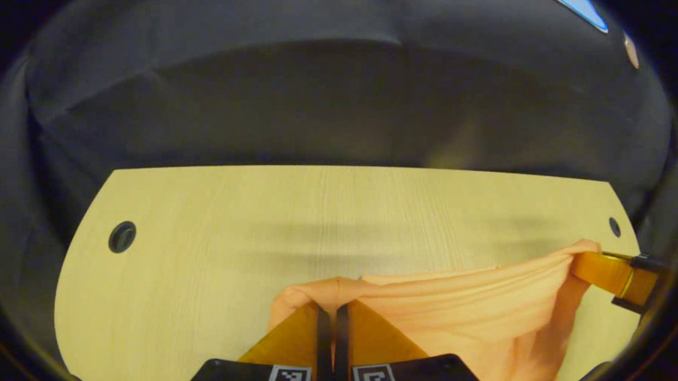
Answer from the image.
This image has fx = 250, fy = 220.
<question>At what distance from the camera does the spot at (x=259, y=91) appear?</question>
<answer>approx. 266 millimetres</answer>
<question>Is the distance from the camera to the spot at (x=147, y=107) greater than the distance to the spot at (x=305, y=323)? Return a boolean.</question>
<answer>true</answer>
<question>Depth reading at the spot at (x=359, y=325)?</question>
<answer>approx. 105 millimetres</answer>
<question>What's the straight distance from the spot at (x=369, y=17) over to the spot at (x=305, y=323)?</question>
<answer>approx. 311 millimetres</answer>
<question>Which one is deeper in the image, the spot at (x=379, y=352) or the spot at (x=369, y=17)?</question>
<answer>the spot at (x=369, y=17)</answer>
